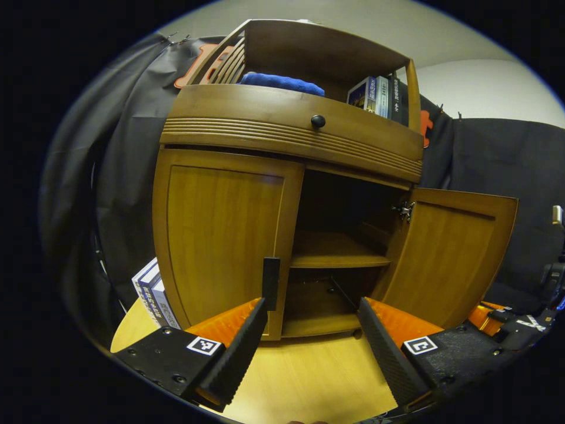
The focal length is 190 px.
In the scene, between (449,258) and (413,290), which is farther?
(413,290)

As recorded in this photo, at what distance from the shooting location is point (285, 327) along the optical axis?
465 millimetres

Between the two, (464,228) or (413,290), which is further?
(413,290)

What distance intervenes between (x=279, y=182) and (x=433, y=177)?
0.748 metres

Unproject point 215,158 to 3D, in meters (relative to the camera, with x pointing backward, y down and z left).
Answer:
(-0.287, -0.099, 0.113)

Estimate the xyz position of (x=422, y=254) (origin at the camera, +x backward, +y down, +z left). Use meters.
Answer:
(-0.290, 0.099, -0.273)

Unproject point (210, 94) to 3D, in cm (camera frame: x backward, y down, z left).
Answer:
(-25.6, -23.2, 14.0)

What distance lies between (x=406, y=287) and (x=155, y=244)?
53.8cm

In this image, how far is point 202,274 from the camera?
346 millimetres

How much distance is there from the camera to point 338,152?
0.981ft

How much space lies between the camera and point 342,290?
2.101 feet

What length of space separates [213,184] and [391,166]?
33.1 centimetres

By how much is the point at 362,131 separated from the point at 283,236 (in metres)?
0.264

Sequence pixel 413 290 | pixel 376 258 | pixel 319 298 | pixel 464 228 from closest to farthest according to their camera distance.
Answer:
pixel 464 228 < pixel 413 290 < pixel 376 258 < pixel 319 298

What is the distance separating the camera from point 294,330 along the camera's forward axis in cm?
45.1

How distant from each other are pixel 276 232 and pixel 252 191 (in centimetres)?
9.2

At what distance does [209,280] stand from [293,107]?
40.5 centimetres

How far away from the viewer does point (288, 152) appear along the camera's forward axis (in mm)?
293

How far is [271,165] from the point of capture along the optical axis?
30.0 cm

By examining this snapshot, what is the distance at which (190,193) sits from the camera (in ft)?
0.984

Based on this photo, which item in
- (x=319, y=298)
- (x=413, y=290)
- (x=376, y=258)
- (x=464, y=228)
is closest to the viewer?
(x=464, y=228)

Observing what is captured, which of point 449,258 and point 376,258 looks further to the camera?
point 376,258

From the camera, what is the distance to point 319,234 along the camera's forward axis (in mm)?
587
